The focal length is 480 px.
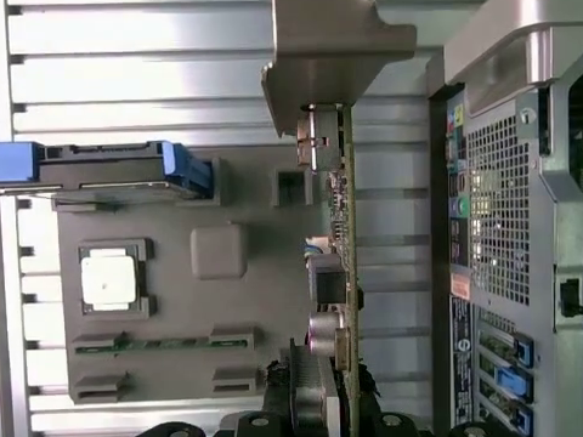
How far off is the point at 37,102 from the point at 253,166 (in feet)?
0.62

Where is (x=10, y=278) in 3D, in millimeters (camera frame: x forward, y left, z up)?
(402, 238, -51)

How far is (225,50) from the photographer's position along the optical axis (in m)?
0.41

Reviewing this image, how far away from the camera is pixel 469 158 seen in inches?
13.69

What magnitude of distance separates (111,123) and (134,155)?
0.18m

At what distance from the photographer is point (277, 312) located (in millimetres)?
400

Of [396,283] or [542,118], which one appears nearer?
[542,118]

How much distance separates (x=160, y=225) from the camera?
39.7 centimetres

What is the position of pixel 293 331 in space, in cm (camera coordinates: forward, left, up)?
(40.1, -0.2, -9.6)

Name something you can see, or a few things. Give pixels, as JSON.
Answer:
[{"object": "gpu", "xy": [337, 234]}]

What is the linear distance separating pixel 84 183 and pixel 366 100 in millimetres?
247

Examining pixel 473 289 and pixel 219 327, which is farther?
pixel 219 327

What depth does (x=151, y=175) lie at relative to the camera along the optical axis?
248 millimetres

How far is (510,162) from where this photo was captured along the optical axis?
287 mm

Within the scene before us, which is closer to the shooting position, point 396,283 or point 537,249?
point 537,249

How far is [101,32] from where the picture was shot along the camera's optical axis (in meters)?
0.41

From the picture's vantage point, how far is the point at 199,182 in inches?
12.75

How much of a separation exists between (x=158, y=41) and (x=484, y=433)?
0.39 metres
